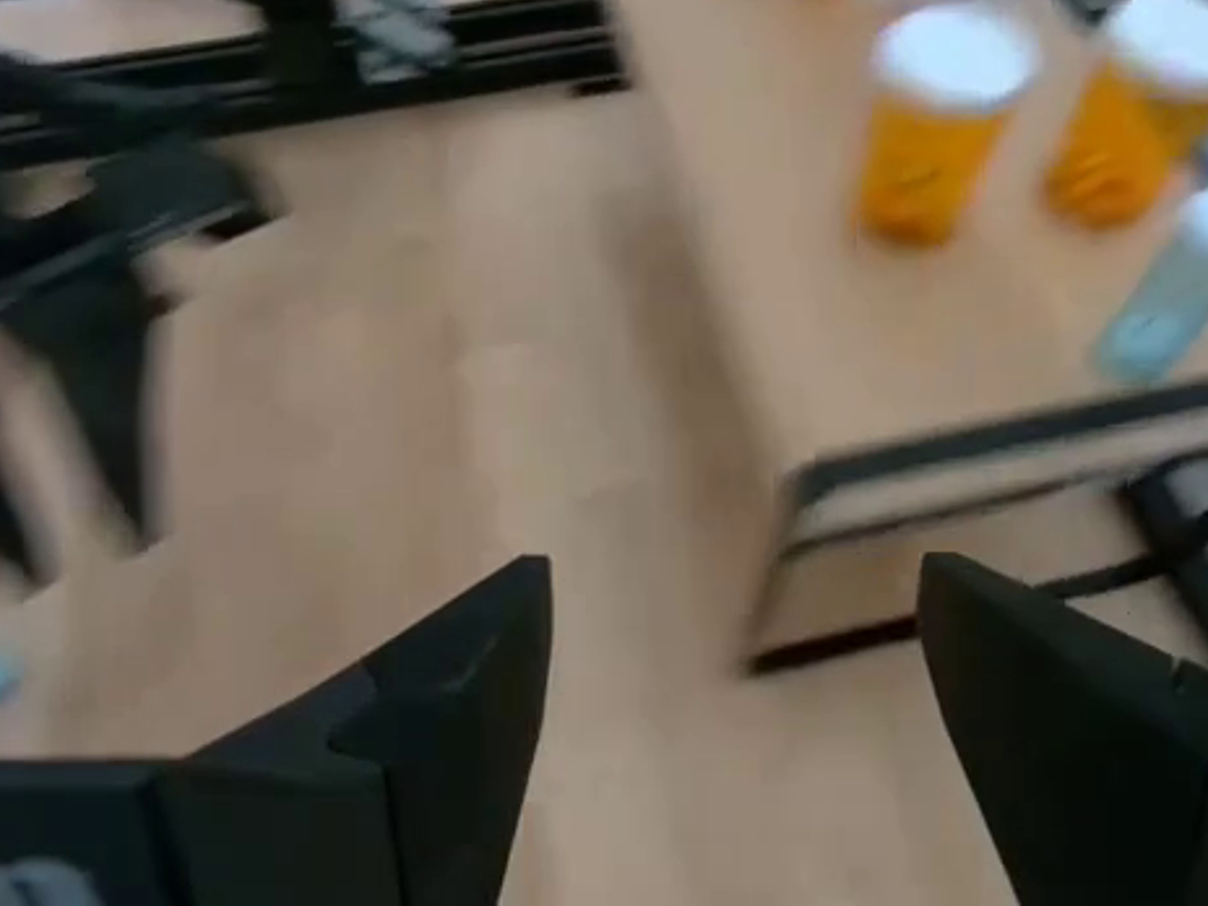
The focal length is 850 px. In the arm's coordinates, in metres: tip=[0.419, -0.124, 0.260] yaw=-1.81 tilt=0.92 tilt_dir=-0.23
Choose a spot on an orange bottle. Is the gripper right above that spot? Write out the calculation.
Orange bottle: at (1188, 37)
Going straight down, the gripper lands at: (687, 843)
Error right in the picture ≈ 0.149 m
Error up in the picture ≈ 0.194 m
Picture right, in the arm's axes = (cos(yaw), sin(yaw)) = (cos(-1.81), sin(-1.81)) = (-0.237, -0.972)
Picture up, in the arm's axes = (-sin(yaw), cos(yaw)) = (0.972, -0.237)
Move = error right * picture right + error up * picture up = 0.149 * (-0.237, -0.972) + 0.194 * (0.972, -0.237) = (0.153, -0.191) m
New position = tip + move = (0.419, -0.124) + (0.153, -0.191) = (0.572, -0.315) m
Distance to move = sqrt(0.153^2 + (-0.191)^2) = 0.245 m
Lined up (within 0.02 m)? 0.245 >= 0.02, so no
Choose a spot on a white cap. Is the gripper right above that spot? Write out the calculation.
White cap: at (956, 55)
Going straight down, the gripper lands at: (687, 843)
Error right in the picture ≈ 0.077 m
Error up in the picture ≈ 0.181 m
Picture right, in the arm's axes = (cos(yaw), sin(yaw)) = (cos(-1.81), sin(-1.81)) = (-0.237, -0.972)
Picture up, in the arm's axes = (-sin(yaw), cos(yaw)) = (0.972, -0.237)
Move = error right * picture right + error up * picture up = 0.077 * (-0.237, -0.972) + 0.181 * (0.972, -0.237) = (0.158, -0.118) m
New position = tip + move = (0.419, -0.124) + (0.158, -0.118) = (0.577, -0.242) m
Distance to move = sqrt(0.158^2 + (-0.118)^2) = 0.197 m
Lined up (within 0.02 m)? 0.197 >= 0.02, so no
